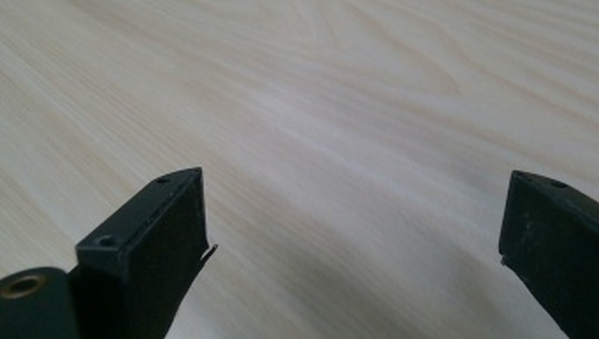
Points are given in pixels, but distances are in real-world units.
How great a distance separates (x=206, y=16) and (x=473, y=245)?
160 mm

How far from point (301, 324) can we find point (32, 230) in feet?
0.36

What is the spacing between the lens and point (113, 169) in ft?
0.52

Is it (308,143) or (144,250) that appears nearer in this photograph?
(144,250)

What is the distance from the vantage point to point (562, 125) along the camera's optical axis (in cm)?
13.1

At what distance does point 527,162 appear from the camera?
0.13m

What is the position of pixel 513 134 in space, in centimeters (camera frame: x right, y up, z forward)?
(7.7, 1.3, 13.3)

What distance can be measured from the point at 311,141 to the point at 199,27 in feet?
0.29

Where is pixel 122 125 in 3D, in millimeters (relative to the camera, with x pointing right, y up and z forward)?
(-77, 19, 168)

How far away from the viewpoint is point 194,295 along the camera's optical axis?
0.13 metres

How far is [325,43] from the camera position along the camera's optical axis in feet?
0.55

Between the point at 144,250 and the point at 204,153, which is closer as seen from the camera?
the point at 144,250

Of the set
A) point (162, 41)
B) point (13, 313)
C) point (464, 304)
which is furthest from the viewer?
point (162, 41)

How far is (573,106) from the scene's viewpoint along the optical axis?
134 mm

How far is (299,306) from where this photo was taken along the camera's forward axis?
12.1 centimetres

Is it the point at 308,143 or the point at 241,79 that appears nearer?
the point at 308,143

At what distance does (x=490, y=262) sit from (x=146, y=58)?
17.0 centimetres

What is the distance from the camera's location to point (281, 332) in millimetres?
119

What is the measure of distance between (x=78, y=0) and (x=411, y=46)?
185mm

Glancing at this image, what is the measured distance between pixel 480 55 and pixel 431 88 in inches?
1.03

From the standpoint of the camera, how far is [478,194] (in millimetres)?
126

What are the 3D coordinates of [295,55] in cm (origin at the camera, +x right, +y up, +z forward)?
(-0.1, 5.1, 16.8)

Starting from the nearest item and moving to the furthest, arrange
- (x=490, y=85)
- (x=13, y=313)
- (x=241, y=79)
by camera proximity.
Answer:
(x=13, y=313) → (x=490, y=85) → (x=241, y=79)
